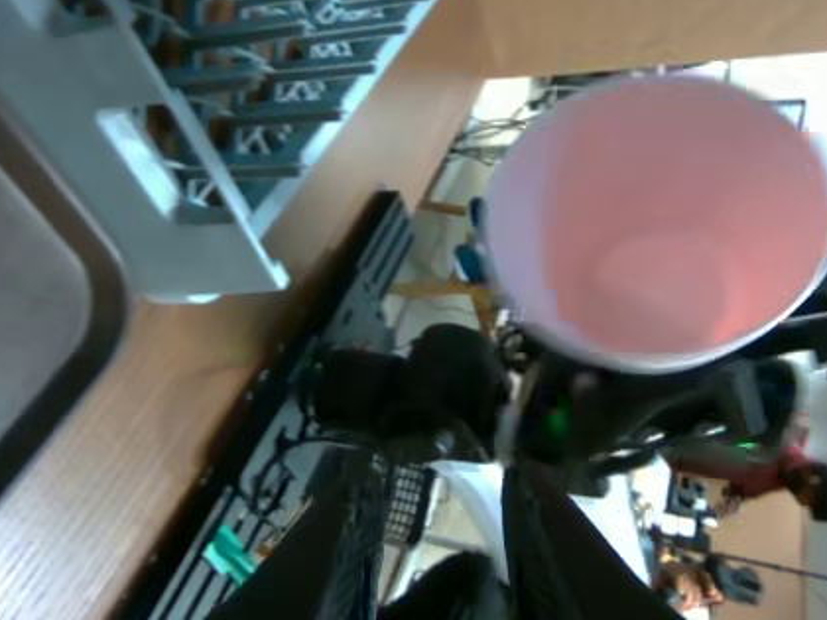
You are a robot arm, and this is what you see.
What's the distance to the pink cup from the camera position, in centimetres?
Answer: about 18.9 cm
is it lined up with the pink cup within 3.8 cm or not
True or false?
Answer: false
